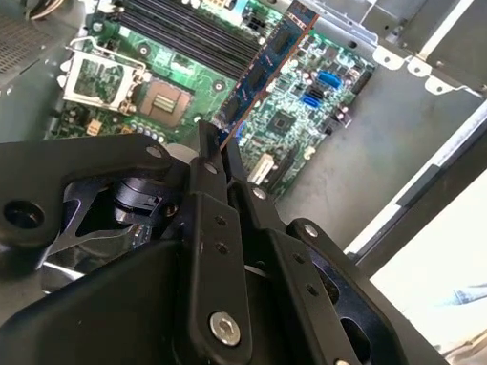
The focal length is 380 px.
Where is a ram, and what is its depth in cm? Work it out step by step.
Pixel: (269, 64)
Opposite edges: (223, 128), (306, 7)
Span in pixels = √((306 - 223)² + (128 - 7)²) = 147 px
True span ≈ 5.5 cm
Distance from the camera = focal length · true span / span in pixels = 380 · 5.5 / 147 = 14.2 cm
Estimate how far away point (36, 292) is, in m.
0.07
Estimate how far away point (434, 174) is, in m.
0.22
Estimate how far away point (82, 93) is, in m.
0.35
